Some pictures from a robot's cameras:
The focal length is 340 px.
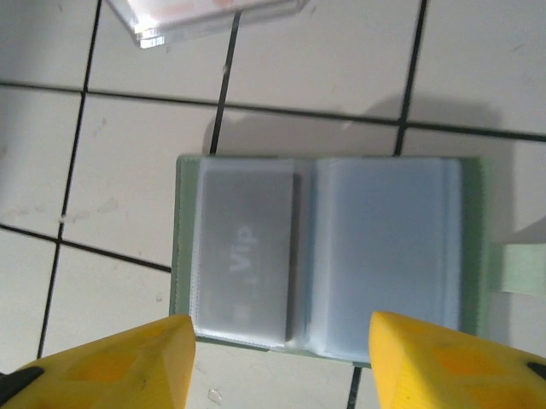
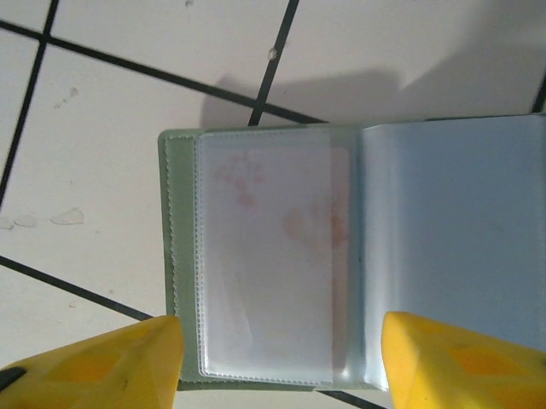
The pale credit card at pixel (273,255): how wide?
Approximately 2.2 inches.
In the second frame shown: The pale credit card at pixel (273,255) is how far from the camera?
Approximately 5.0 inches.
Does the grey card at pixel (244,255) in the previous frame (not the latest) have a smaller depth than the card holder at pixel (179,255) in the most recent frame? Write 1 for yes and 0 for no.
0
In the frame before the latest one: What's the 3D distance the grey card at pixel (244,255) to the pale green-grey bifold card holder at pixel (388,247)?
Approximately 2.8 inches.
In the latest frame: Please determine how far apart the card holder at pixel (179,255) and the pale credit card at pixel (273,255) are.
Approximately 1.5 inches.
